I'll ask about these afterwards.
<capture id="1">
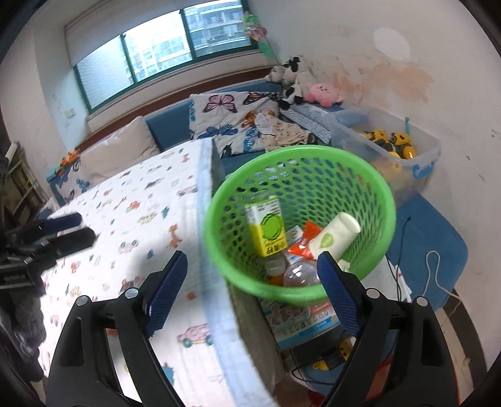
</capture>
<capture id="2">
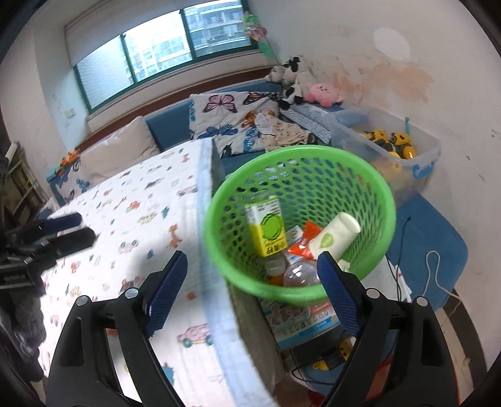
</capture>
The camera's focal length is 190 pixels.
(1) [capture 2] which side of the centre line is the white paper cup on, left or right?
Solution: Right.
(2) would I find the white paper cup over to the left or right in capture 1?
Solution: Right.
